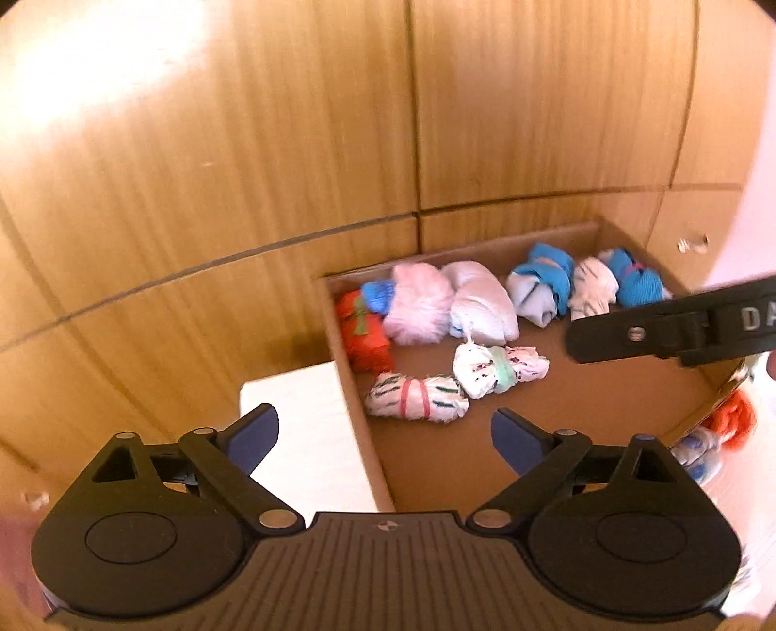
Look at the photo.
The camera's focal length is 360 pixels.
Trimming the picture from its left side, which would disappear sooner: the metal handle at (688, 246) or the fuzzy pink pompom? the fuzzy pink pompom
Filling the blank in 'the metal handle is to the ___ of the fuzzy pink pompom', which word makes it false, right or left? left
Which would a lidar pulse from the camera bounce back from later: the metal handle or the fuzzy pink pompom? the metal handle
